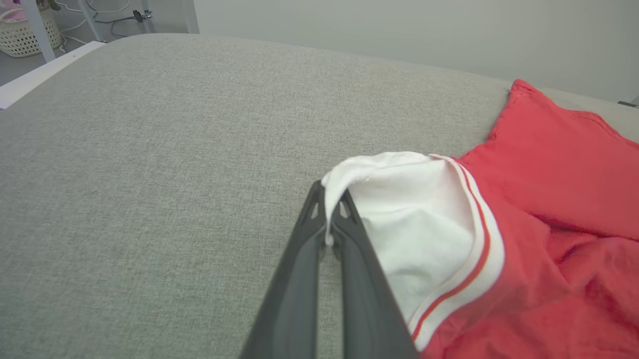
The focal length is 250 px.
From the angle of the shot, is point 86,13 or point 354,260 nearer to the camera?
point 354,260

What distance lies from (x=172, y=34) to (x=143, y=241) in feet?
1.152

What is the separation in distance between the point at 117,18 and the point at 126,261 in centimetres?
163.9

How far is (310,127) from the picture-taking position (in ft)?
0.752

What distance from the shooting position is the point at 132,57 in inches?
11.52

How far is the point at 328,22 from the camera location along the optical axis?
21.70 inches

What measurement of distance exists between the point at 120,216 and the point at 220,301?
0.293 feet

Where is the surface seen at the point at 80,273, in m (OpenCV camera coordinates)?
(-0.137, 0.059, 0.134)

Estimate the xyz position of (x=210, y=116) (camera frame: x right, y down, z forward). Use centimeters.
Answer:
(-9.9, -5.0, 22.4)

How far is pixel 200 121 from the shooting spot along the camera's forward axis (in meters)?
0.219

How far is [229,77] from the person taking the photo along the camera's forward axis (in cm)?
27.2

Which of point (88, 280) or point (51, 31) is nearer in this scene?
point (88, 280)

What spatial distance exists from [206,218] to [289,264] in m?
0.117

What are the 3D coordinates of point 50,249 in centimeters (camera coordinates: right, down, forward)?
(-16.3, 4.8, 13.9)

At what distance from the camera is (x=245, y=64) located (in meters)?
0.295

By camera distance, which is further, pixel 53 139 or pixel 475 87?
pixel 475 87

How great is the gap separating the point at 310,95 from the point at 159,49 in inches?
8.64

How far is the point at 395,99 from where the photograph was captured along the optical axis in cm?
28.0

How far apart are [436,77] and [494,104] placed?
87 millimetres

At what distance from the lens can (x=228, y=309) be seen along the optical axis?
134mm

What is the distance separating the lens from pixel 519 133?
0.837ft

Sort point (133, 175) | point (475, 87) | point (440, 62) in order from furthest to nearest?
point (440, 62), point (475, 87), point (133, 175)

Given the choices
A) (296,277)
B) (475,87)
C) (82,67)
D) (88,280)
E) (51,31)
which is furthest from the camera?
(51,31)
